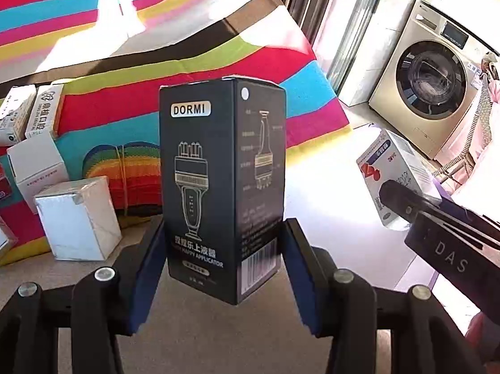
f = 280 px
Looking at the picture, what's the actual width of the tall black DORMI box?
A: 2 centimetres
B: 5 centimetres
C: 1 centimetre
B
The rainbow knitted pouch and the tall black DORMI box: which is further from the camera?
A: the rainbow knitted pouch
B: the tall black DORMI box
A
